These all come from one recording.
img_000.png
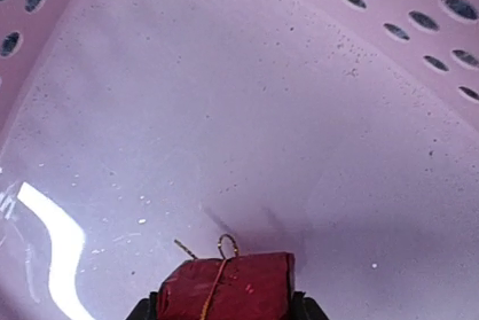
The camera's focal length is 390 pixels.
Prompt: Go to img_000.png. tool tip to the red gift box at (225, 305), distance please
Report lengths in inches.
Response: 0.5

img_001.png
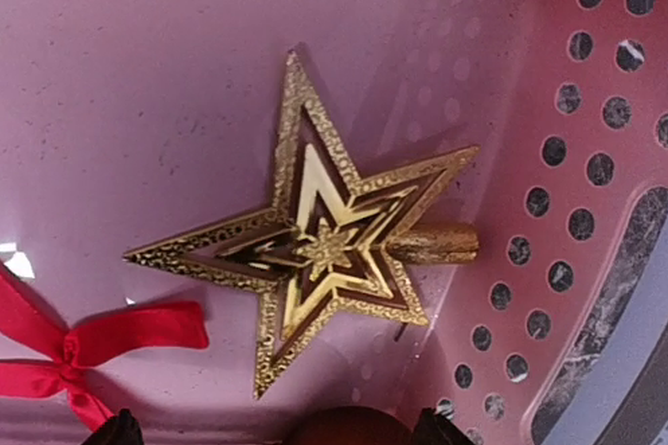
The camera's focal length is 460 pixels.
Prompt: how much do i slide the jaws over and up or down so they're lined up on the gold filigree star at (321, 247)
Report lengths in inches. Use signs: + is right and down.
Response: (0.4, -1.1)

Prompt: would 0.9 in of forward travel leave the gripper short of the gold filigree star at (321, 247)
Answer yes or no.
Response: yes

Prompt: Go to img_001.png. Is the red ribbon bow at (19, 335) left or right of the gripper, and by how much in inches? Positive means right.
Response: -2.5

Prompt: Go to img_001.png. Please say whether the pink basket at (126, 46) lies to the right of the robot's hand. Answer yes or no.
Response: no

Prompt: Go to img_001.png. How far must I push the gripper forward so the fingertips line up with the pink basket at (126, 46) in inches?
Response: 1.2

